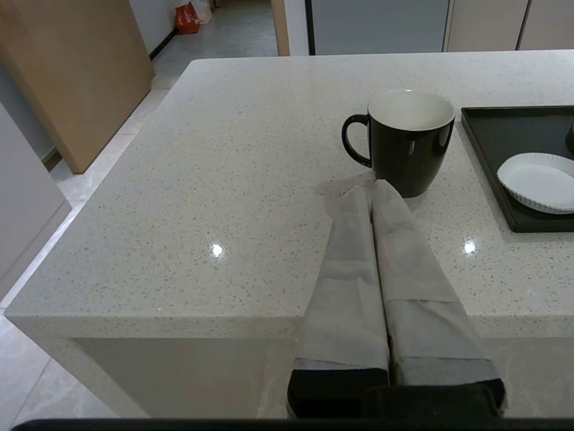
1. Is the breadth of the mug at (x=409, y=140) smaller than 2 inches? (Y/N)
N
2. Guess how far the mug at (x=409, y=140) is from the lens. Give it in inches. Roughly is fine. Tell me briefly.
The depth is 15 inches.
